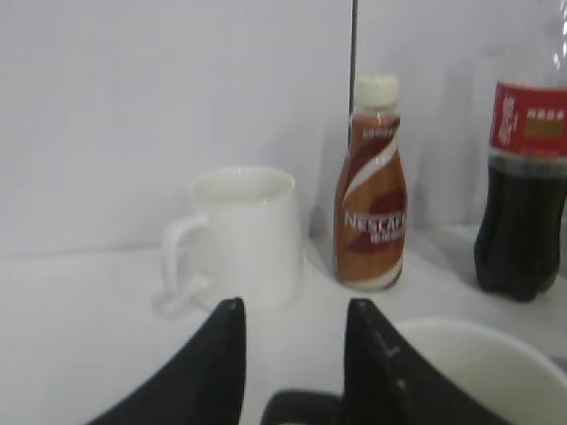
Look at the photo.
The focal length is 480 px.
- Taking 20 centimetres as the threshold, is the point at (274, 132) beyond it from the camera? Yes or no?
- yes
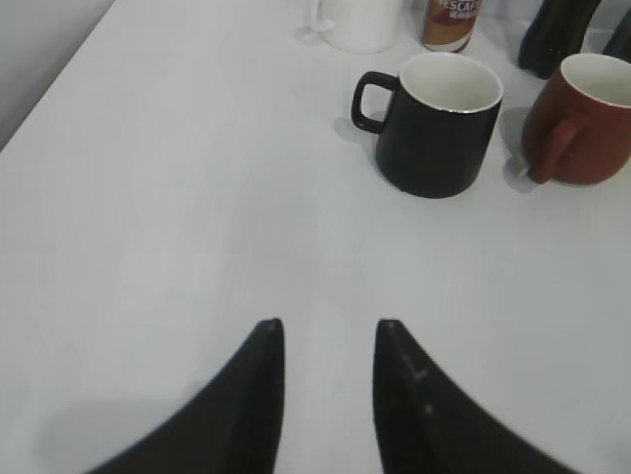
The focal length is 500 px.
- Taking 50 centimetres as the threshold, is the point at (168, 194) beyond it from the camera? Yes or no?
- no
